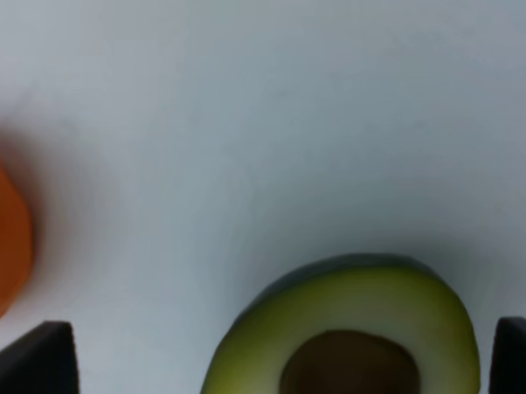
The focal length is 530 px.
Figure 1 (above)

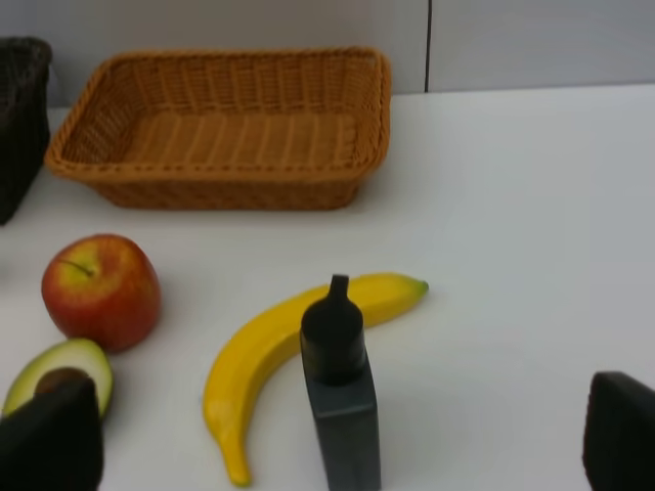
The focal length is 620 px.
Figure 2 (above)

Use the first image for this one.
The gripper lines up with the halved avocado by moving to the right.
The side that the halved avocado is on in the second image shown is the left.
